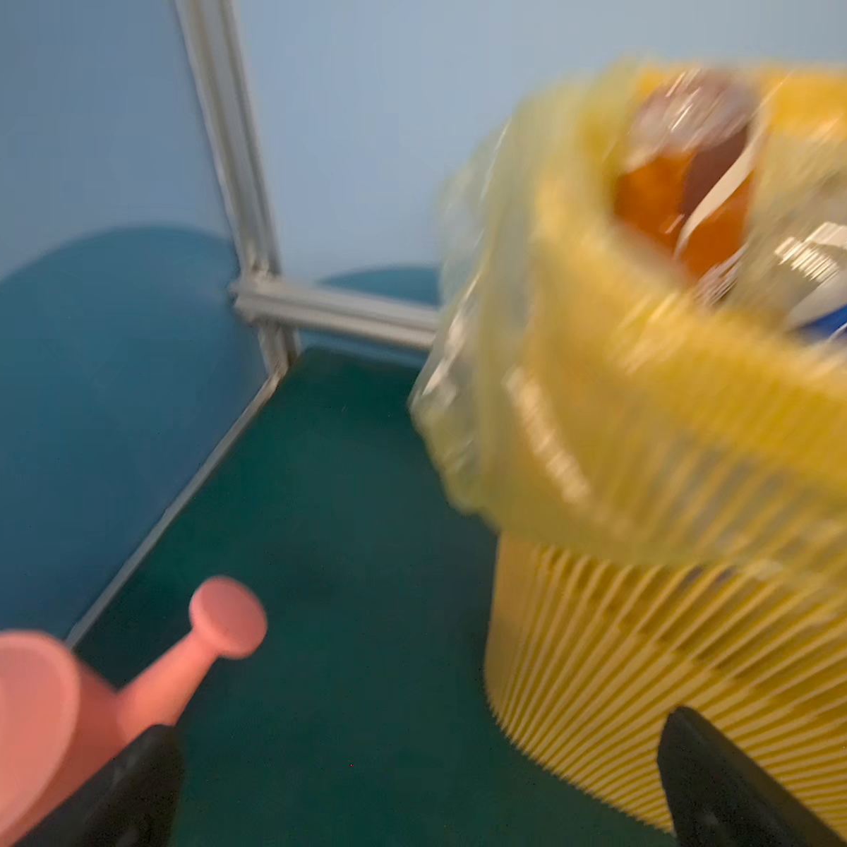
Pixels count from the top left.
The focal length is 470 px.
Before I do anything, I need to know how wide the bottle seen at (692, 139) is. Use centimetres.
5.3
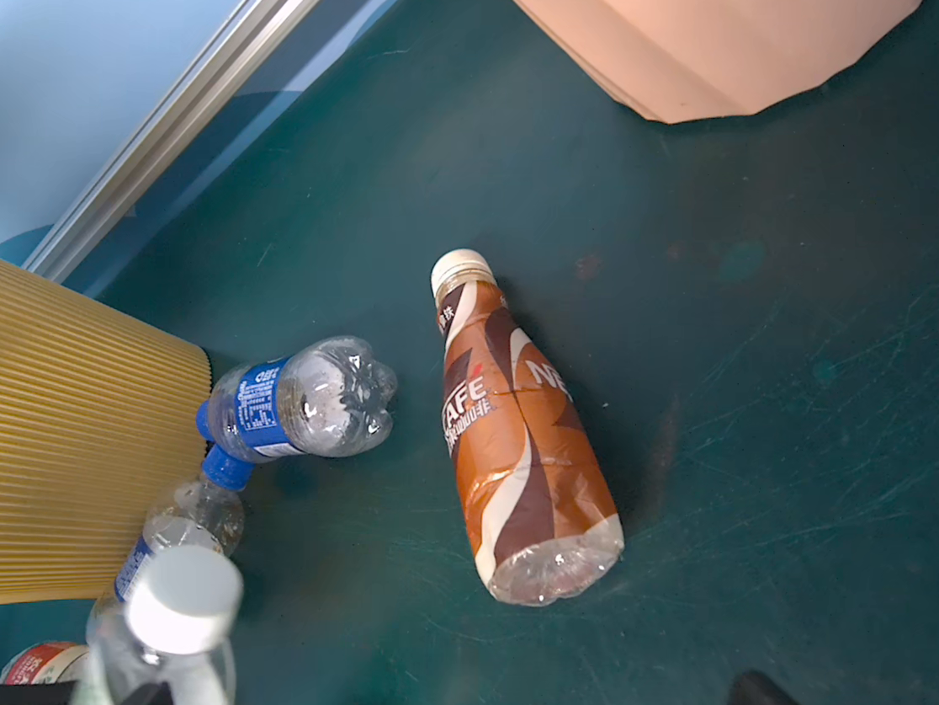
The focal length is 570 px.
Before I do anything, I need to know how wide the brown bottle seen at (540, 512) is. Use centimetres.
5.2
